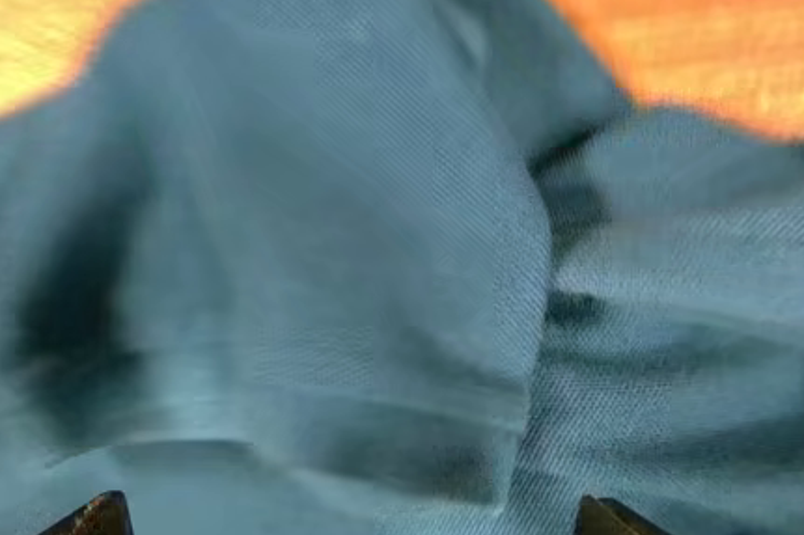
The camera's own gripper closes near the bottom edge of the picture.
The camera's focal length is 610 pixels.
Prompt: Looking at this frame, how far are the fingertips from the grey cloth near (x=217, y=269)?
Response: 10.4 centimeters

